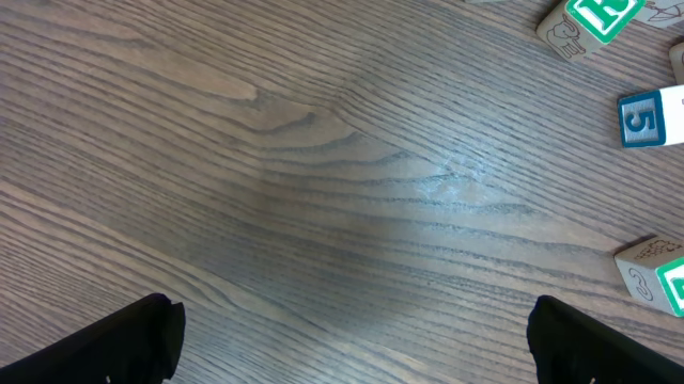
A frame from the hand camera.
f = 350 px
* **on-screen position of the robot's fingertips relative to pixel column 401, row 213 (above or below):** Below
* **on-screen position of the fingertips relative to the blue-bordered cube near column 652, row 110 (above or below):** Below
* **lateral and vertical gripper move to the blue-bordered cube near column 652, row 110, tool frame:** Right 0.17 meters / up 0.03 meters
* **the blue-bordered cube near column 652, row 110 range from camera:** 0.18 meters
